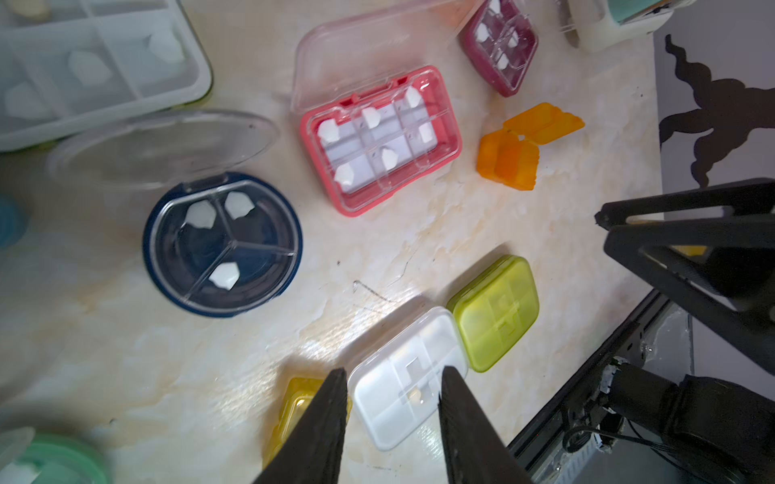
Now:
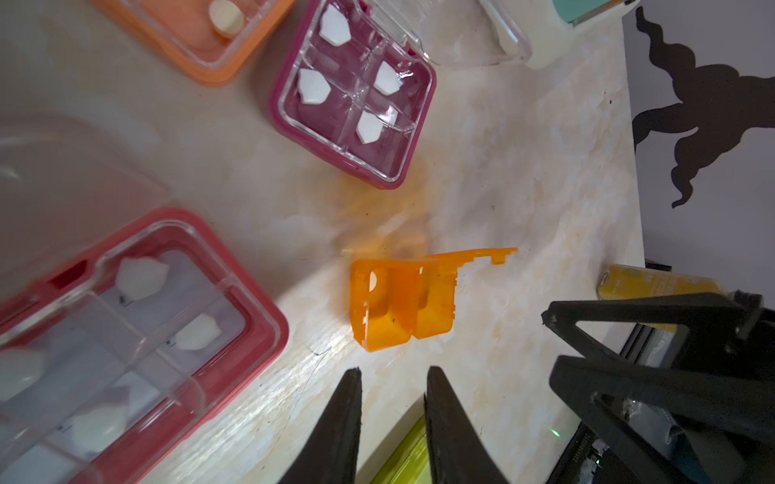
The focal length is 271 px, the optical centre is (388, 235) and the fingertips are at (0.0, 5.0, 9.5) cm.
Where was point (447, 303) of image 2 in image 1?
[531, 174]
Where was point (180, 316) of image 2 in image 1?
[421, 121]
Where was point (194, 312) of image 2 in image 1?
[427, 120]
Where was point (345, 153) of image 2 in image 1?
[492, 66]
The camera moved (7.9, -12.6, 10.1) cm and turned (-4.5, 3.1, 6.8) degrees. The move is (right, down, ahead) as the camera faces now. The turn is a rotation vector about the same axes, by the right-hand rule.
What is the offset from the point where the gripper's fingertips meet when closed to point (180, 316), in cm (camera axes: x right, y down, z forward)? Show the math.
In image 1: (421, 121)
Lens distortion: small, but non-square pixels can throw off triangulation
Depth by eye ≈ 10.3 cm
Right of the camera ≈ -7.9 cm
Down from the camera ≈ 2.9 cm
Offset = (right, down, depth) − fingertips = (-7.9, 2.9, 10.3) − (0.0, 5.0, 9.5) = (-7.9, -2.1, 0.8) cm
If I closed now, would that point be between the fingertips? no
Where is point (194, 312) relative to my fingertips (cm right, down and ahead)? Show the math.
In image 1: (427, 120)
Lens distortion: small, but non-square pixels can throw off triangulation
Depth by eye ≈ 10.5 cm
Right of the camera ≈ -7.5 cm
Down from the camera ≈ 2.8 cm
Offset = (right, down, depth) − fingertips = (-7.5, 2.8, 10.5) − (0.0, 5.0, 9.5) = (-7.5, -2.2, 1.0) cm
If I closed now, would that point be between the fingertips? no
